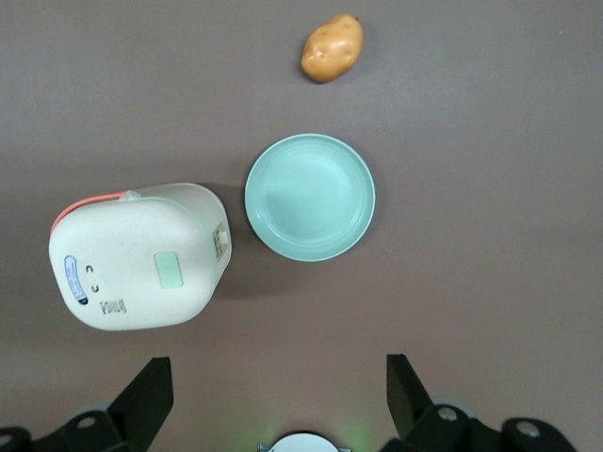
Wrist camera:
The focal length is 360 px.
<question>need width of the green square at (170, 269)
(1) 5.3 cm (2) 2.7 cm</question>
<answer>(2)</answer>
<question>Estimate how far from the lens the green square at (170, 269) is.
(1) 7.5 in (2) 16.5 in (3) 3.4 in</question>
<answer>(2)</answer>
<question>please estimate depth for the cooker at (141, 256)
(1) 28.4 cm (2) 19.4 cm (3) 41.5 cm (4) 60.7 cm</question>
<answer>(3)</answer>
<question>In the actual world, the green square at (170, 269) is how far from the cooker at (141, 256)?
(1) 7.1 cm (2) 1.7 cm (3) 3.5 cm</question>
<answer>(3)</answer>
